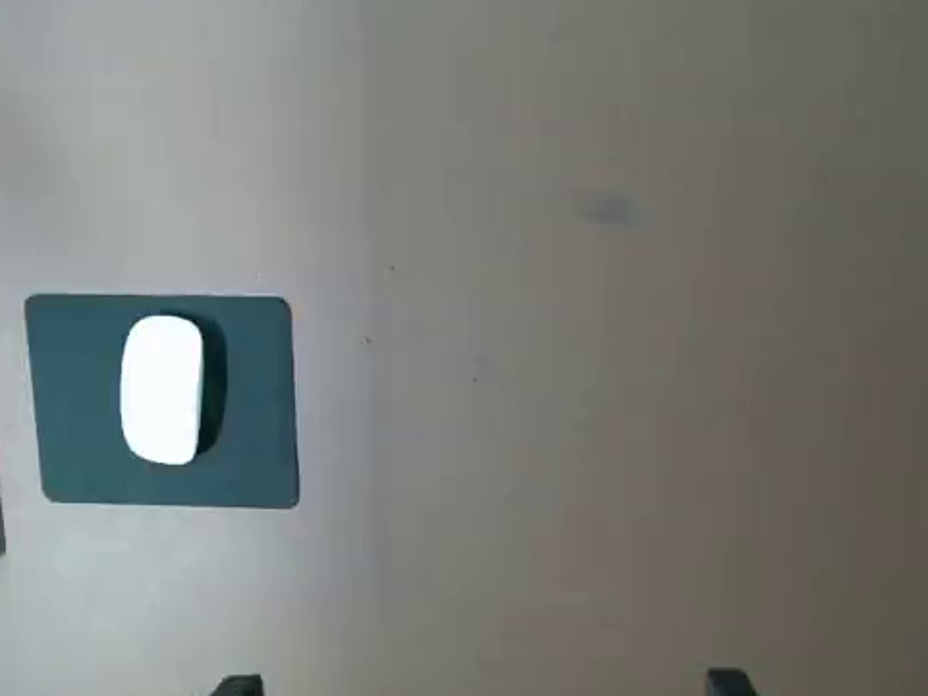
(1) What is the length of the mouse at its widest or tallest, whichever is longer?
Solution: Approx. 4.4 in.
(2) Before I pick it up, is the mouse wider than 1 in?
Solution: Yes.
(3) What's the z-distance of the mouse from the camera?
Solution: Approx. 21.7 in.
